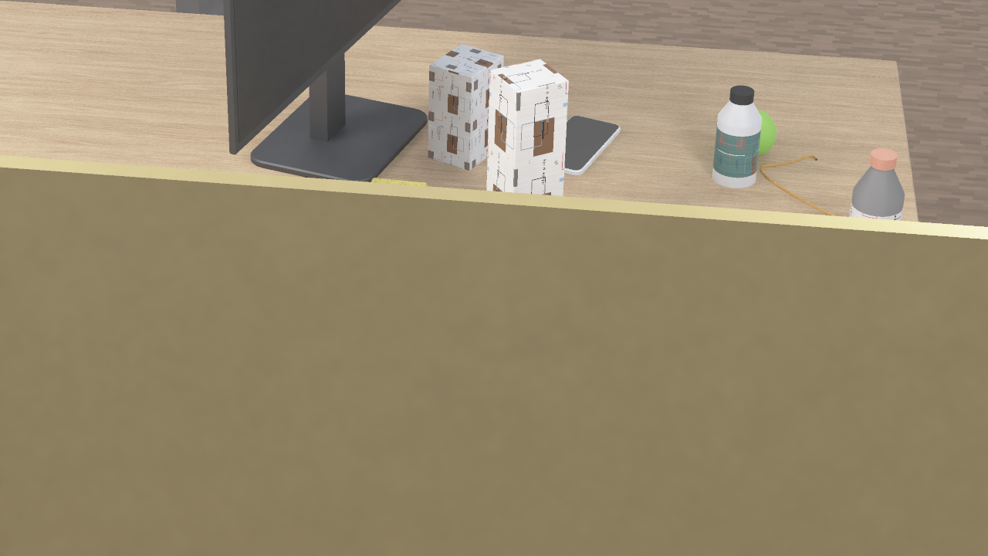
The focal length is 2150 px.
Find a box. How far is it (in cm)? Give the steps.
Pixel: (460, 106)
Endpoints: (449, 163), (469, 45)
Size in pixels = √((469 − 449)² + (163 − 45)²) = 120 px
Actual size ≈ 15.2 cm
Distance = focal length × actual size / size in pixels = 2150 × 15.2 / 120 = 272.3 cm
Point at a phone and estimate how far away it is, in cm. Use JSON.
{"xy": [586, 142], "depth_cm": 279.8}
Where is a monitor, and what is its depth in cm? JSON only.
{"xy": [296, 61], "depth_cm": 260.4}
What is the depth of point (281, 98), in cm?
258.5
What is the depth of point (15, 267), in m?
1.805
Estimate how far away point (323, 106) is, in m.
2.750
